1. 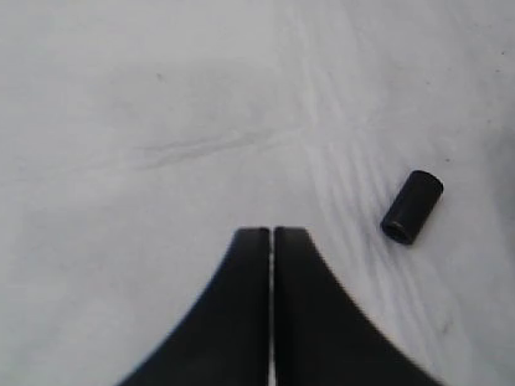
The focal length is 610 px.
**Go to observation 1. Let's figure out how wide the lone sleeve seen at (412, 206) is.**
17 mm

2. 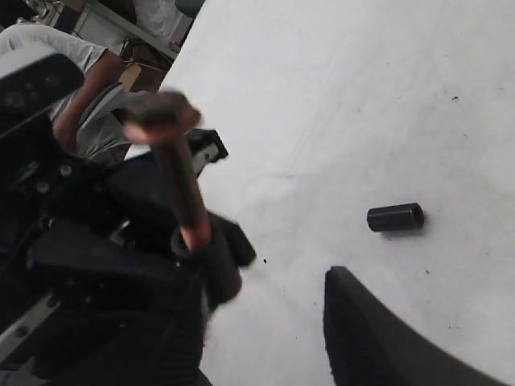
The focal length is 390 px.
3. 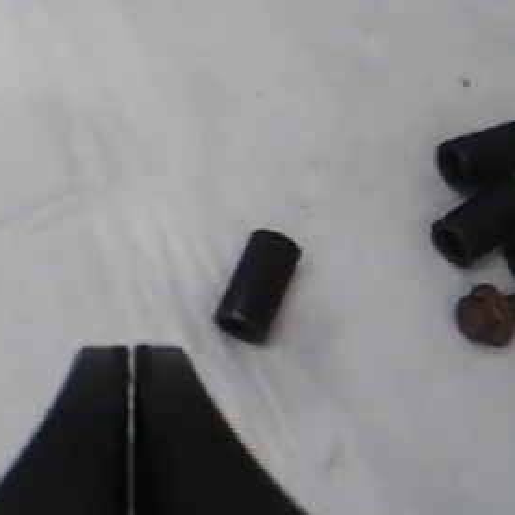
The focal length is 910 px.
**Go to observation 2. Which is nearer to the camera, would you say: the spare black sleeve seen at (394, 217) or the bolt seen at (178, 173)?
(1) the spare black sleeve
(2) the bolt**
2

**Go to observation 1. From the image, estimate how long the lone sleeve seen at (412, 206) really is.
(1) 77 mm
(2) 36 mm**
2

